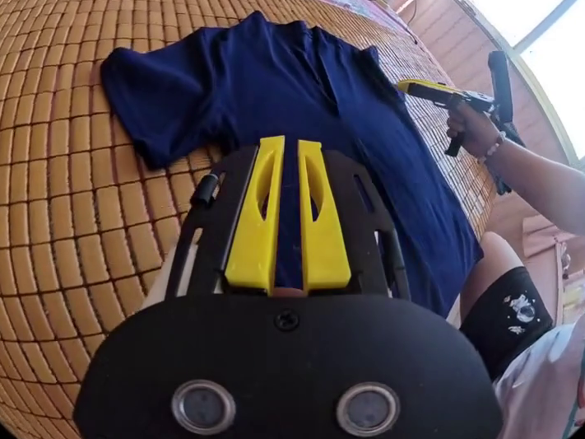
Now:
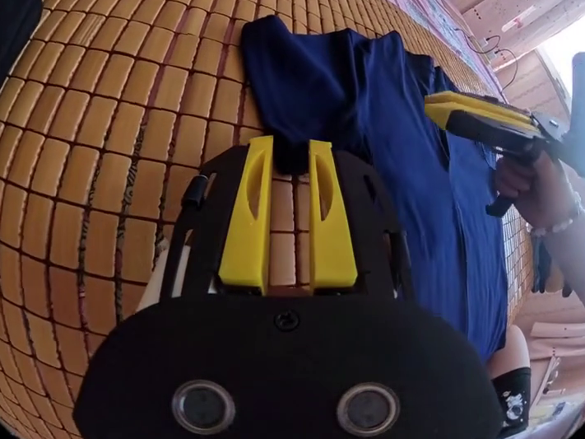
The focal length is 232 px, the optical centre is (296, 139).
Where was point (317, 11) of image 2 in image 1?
[174, 21]
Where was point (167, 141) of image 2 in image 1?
[65, 178]
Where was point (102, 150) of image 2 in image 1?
[27, 201]
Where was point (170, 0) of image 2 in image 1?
[45, 66]
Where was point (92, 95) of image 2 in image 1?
[11, 165]
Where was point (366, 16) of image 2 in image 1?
[229, 6]
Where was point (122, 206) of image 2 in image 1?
[49, 236]
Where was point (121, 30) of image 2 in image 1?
[16, 107]
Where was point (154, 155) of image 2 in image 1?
[59, 192]
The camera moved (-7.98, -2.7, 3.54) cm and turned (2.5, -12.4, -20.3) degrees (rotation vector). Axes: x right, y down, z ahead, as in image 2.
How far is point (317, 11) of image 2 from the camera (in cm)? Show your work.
In image 1: (174, 21)
Lens distortion: too large to triangulate
Estimated depth ≈ 30.6 cm
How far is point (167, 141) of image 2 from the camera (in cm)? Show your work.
In image 1: (65, 178)
Lens distortion: too large to triangulate
Estimated depth ≈ 14.7 cm
